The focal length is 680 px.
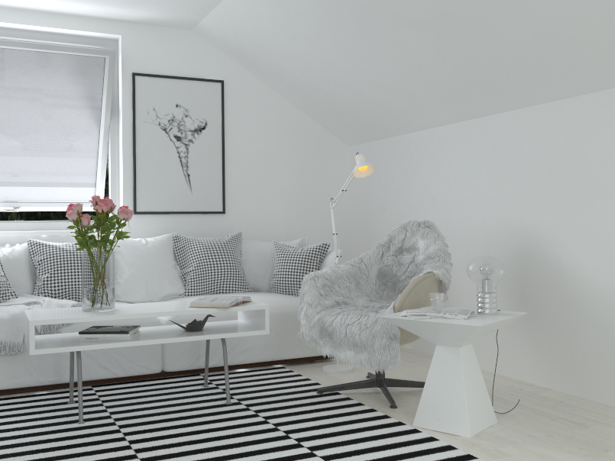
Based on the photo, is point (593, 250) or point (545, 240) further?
point (545, 240)

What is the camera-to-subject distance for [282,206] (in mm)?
5657

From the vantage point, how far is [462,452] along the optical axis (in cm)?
281

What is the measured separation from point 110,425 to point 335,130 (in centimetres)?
327

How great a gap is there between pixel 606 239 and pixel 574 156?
492 mm

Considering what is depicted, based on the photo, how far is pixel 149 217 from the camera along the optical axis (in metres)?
5.18

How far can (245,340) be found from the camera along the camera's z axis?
14.4 feet

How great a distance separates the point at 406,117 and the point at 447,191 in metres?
0.63

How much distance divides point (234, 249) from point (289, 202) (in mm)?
904

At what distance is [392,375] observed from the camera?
422 centimetres

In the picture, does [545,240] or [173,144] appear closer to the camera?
[545,240]

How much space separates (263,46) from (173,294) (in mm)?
1912

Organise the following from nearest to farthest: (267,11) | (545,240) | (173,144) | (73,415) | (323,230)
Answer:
(73,415)
(545,240)
(267,11)
(173,144)
(323,230)

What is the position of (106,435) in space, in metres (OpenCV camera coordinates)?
(-0.91, 0.93, 3.10)

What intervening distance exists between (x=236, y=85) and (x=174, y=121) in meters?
0.60

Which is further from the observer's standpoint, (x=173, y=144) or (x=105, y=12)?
(x=173, y=144)

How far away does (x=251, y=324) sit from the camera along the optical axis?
3.88m

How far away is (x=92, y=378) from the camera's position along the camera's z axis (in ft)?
13.1

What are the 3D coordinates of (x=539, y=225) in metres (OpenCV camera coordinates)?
(1.34, -0.03, 3.89)

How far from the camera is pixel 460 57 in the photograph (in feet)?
12.6

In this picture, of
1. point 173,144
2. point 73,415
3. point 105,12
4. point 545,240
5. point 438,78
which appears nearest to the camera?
point 73,415

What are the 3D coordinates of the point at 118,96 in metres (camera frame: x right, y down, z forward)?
(-1.46, -1.03, 5.21)

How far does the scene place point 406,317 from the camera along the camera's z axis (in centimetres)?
312
